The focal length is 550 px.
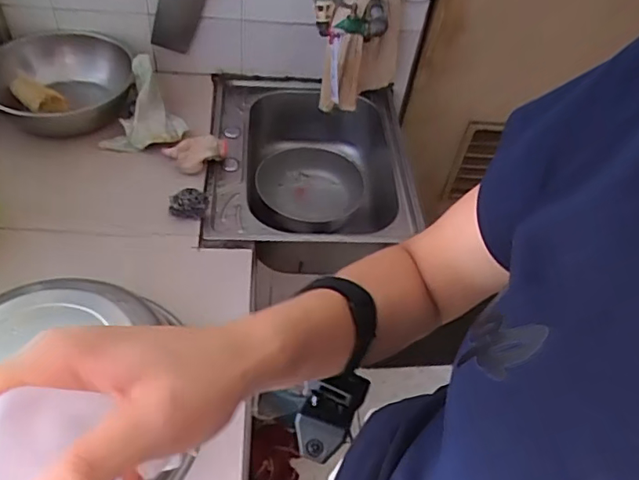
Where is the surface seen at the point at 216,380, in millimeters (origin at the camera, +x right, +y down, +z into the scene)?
(-44, 59, 231)

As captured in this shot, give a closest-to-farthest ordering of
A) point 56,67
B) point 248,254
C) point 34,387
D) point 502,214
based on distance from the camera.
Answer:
point 34,387, point 502,214, point 248,254, point 56,67

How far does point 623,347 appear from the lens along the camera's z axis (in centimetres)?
20.8

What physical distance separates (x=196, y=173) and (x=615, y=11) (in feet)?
3.119

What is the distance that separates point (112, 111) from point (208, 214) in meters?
0.275

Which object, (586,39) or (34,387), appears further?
(586,39)

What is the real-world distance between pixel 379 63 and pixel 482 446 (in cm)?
97.0

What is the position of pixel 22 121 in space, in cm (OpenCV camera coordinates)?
(-55.6, -22.2, 100.9)

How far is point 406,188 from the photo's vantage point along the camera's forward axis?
1.019 meters

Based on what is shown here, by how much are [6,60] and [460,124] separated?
39.90 inches

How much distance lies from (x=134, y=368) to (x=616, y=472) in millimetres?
177

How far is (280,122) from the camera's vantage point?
123.1 cm

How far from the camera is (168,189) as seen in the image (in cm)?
103.7

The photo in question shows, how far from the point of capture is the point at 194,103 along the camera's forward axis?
1303mm

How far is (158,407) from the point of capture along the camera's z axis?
0.670 ft

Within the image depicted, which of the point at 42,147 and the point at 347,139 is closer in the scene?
the point at 42,147

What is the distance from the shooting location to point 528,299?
24.6cm

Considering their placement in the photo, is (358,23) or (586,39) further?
(586,39)

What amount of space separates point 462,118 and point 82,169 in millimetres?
866

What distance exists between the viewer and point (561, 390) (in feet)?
0.699

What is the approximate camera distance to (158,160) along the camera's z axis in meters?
1.039

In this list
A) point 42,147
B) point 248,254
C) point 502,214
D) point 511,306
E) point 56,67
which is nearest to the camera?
point 511,306

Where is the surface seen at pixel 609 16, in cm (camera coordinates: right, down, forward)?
(62.0, -47.7, 119.6)
